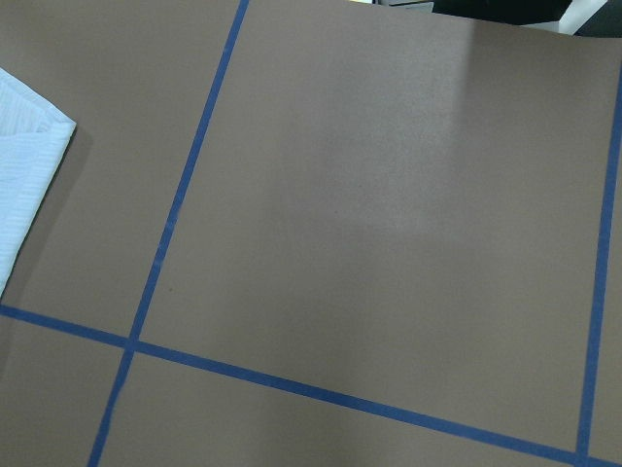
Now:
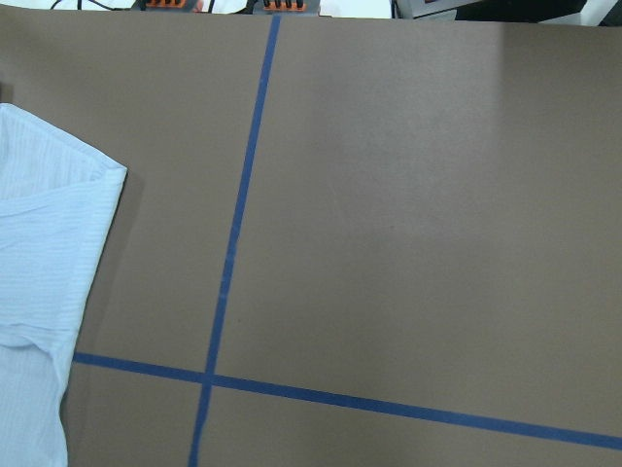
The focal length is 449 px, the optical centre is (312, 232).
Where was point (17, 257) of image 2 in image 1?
out of view
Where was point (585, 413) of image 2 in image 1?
[425, 394]
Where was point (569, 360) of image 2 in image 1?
[420, 342]
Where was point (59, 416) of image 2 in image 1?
out of view
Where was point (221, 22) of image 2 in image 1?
out of view
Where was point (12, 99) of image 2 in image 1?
out of view
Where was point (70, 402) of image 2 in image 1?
out of view
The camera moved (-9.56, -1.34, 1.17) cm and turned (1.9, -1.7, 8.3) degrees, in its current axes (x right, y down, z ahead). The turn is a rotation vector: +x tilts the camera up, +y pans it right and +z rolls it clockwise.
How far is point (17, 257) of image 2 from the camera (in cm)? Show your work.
In image 1: out of view, so can't triangulate
Depth ≈ 47.6 cm
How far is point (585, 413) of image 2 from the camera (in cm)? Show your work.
In image 1: (425, 394)
Lens distortion: small
Corrected for the turn = (425, 394) rotated by (-1.9, 1.7, -8.3) degrees = (465, 393)
Parallax in x = 465 − 585 = -120 px
Pixels from centre = 465 − 312 = 153 px
Depth = (focal length × move right − pixels from centre × move ahead) ÷ parallax = (449 × (-9.56) − 153 × 1.17) ÷ (-120) = (-4292.44 − 179.01) ÷ (-120) = -4471.45 ÷ (-120) = 37.3 cm
